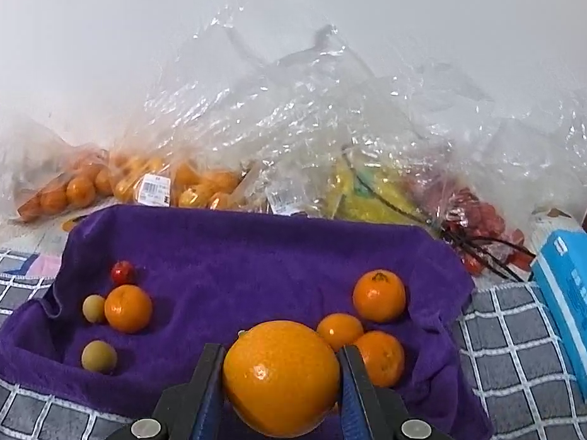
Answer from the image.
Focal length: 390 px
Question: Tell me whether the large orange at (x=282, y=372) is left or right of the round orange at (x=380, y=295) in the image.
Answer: Left

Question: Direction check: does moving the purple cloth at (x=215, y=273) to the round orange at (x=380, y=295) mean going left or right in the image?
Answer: Right

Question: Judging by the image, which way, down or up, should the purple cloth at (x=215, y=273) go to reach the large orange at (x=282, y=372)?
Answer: Down

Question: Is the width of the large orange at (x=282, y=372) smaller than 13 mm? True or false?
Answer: False

